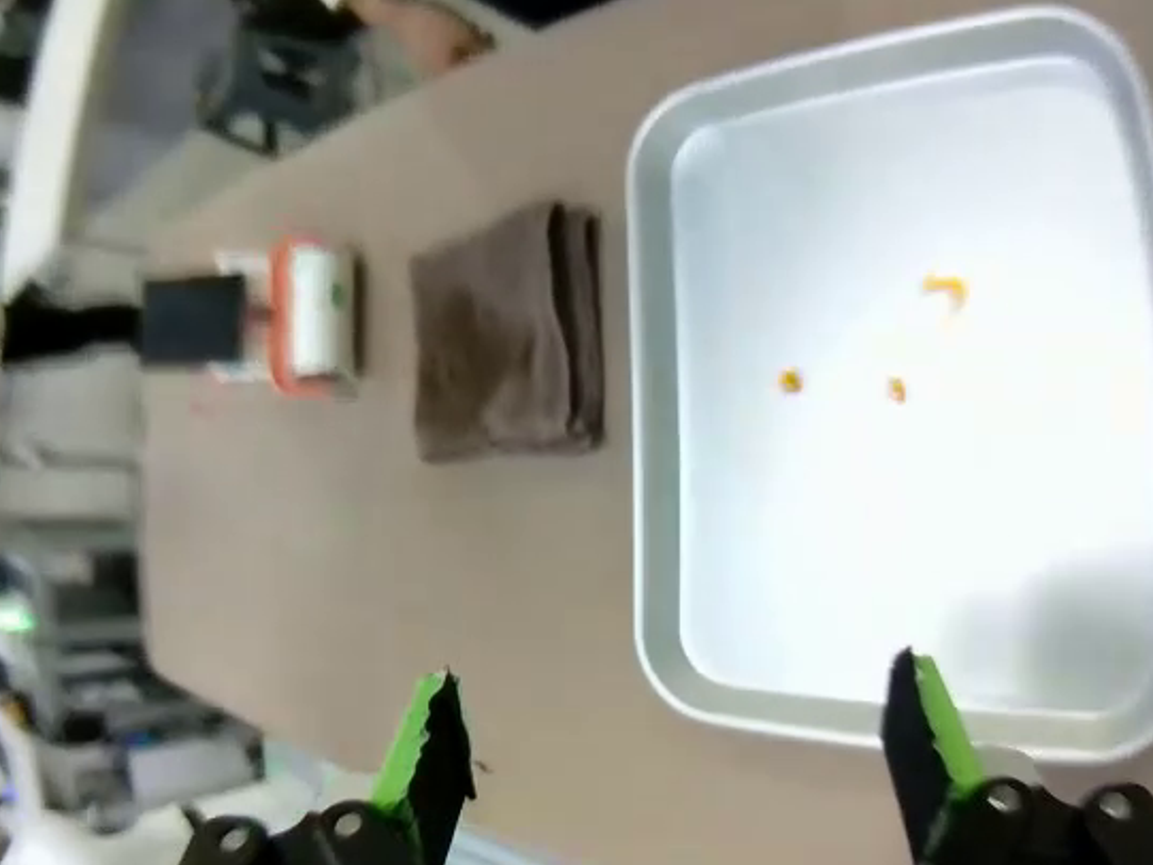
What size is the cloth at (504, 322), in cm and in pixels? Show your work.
Actual span ≈ 15.1 cm
Opposite edges: (500, 222), (511, 450)
Span in pixels = √((511 - 500)² + (450 - 222)²) = 228 px
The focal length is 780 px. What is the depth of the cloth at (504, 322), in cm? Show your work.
Distance from the camera = focal length · actual span / span in pixels = 780 · 15.1 / 228 = 51.7 cm
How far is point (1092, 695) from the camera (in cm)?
27.7
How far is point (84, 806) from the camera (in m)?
1.958
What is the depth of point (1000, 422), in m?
0.315
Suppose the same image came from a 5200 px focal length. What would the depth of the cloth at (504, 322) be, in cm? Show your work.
Distance from the camera = focal length · actual span / span in pixels = 5200 · 15.1 / 228 = 344.4 cm
